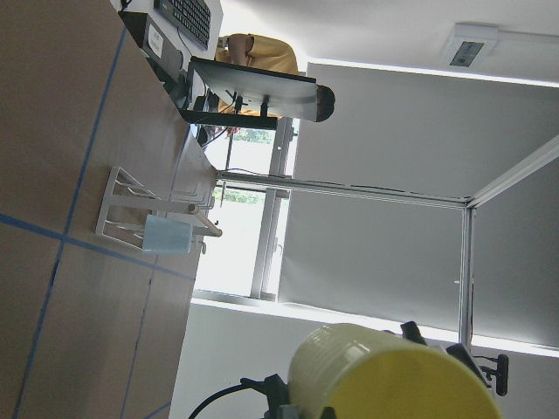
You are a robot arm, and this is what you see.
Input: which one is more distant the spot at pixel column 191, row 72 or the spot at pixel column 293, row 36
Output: The spot at pixel column 293, row 36.
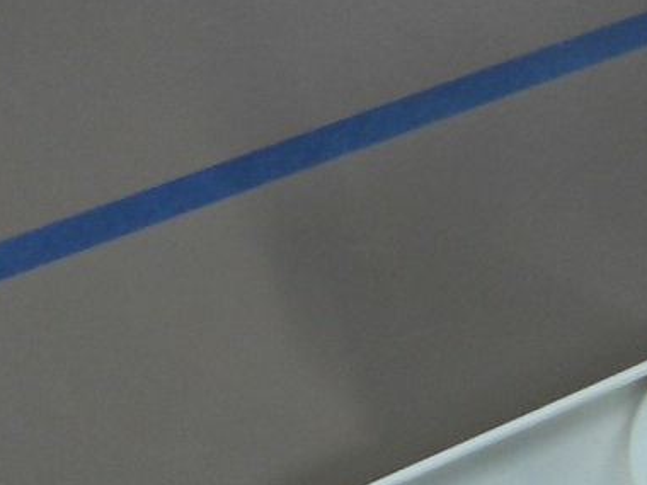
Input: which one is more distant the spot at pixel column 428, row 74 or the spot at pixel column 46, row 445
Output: The spot at pixel column 428, row 74.
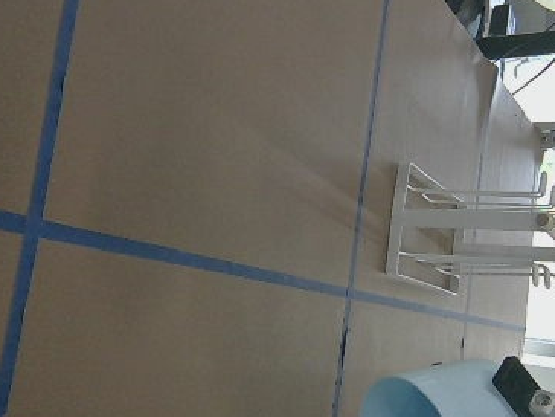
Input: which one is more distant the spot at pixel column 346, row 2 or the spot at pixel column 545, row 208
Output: The spot at pixel column 545, row 208.
